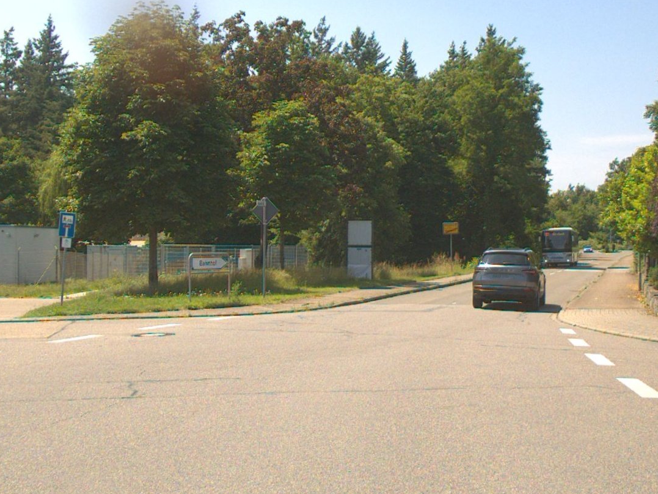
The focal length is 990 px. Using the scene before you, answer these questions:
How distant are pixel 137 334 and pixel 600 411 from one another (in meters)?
10.4

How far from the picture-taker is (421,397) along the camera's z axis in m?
9.98

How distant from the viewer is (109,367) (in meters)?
12.3

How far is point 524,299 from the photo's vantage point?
26.2 metres

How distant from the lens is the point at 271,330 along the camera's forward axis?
1823 centimetres

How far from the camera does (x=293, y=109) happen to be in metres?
38.7

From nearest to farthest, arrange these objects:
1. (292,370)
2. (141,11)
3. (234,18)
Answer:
(292,370) → (141,11) → (234,18)

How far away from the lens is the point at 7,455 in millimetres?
7002

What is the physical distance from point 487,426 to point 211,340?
8.41m

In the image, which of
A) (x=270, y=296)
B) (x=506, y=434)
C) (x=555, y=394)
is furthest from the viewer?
(x=270, y=296)

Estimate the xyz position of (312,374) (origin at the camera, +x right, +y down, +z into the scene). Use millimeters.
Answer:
(-193, 1420, 11600)

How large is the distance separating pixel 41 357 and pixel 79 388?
3457mm

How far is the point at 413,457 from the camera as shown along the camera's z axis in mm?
7142

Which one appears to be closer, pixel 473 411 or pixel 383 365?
pixel 473 411

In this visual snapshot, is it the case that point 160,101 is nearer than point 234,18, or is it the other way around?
point 160,101

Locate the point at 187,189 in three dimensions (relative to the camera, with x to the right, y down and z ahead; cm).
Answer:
(-486, -189, 3373)

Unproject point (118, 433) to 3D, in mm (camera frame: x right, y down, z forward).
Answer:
(-1668, 1404, 7842)

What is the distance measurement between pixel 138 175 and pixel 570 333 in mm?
17851

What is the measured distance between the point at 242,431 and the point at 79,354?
669cm

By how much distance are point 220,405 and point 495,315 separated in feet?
48.7

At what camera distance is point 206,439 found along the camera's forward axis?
767cm

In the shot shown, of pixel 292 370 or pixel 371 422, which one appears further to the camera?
pixel 292 370

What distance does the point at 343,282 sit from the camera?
37.7 metres
